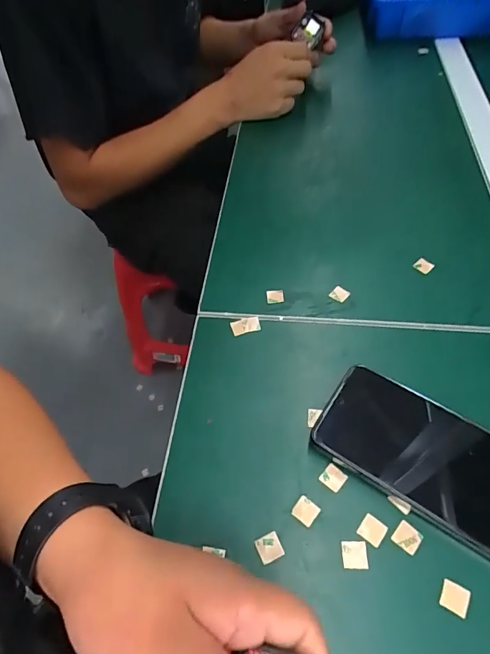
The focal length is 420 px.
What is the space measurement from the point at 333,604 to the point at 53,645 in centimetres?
16.2

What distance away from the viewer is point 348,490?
290 mm

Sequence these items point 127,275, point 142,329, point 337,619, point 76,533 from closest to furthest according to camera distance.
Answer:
point 76,533 < point 337,619 < point 127,275 < point 142,329

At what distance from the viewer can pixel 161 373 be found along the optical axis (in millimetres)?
1155

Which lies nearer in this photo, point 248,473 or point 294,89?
point 248,473

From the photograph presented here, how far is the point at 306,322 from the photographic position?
0.376 m

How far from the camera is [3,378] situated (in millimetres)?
331

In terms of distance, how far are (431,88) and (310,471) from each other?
62.3 cm

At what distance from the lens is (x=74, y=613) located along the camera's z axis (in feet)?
0.625

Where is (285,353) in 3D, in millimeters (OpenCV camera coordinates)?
(34, 22, 351)

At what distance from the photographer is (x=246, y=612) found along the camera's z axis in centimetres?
19.6

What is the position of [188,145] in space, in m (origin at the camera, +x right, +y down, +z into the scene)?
(-0.084, -0.272, 0.626)

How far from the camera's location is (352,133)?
557 millimetres

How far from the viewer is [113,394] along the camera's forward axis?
1140 mm

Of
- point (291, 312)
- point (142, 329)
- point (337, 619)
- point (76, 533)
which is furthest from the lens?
point (142, 329)

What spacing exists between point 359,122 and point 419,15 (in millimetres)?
318

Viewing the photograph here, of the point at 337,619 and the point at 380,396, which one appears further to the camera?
the point at 380,396

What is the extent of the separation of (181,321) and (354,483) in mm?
1052

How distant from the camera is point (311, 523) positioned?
0.279 metres

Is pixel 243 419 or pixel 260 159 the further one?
pixel 260 159

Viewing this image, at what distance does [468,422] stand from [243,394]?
16.6cm

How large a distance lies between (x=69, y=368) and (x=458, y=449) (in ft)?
3.633

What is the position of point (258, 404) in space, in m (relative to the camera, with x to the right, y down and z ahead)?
(0.011, 0.061, 0.332)
